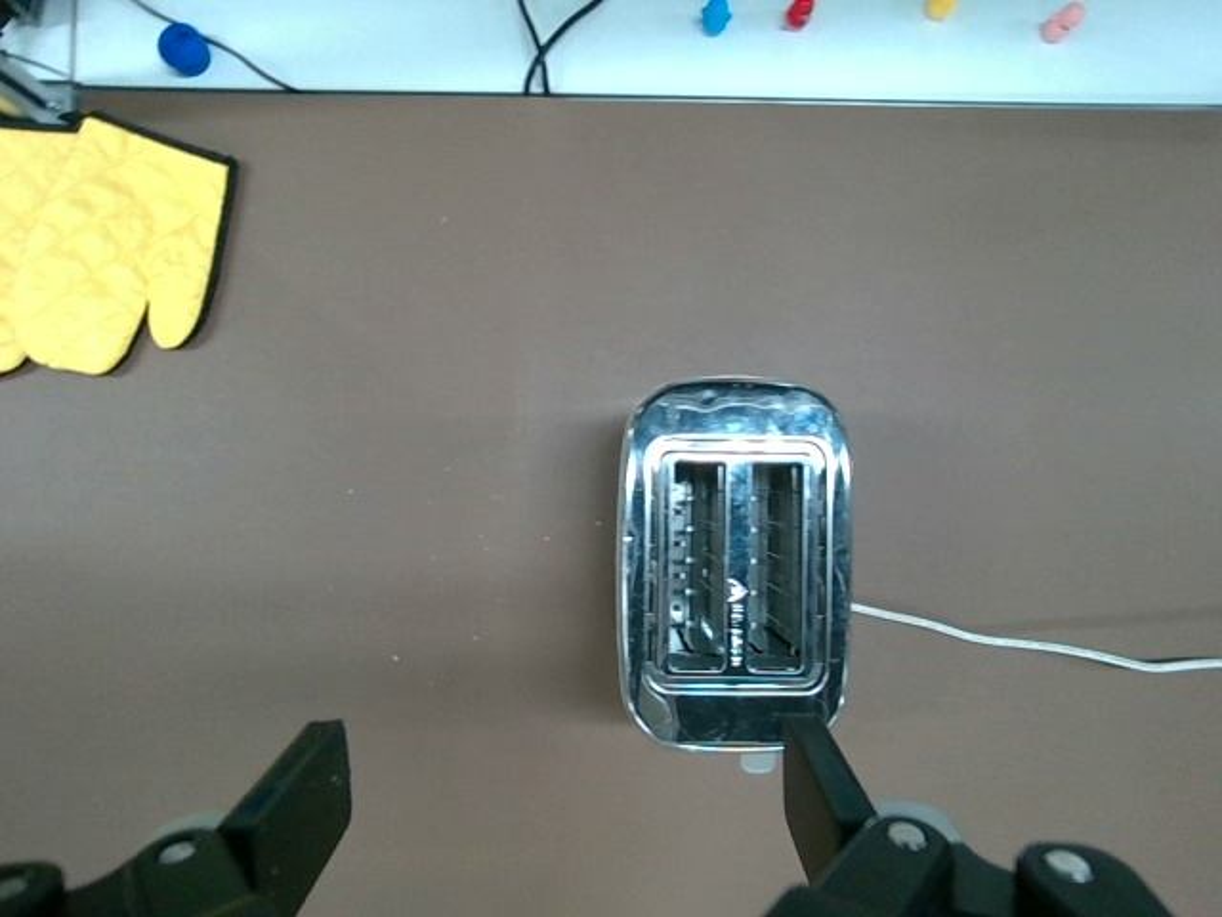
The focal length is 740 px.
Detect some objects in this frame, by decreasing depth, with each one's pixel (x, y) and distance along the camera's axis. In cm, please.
1. blue push pin: [184, 50]; 67.1 cm
2. yellow oven mitt: [111, 226]; 65.2 cm
3. silver metal toaster: [734, 597]; 48.8 cm

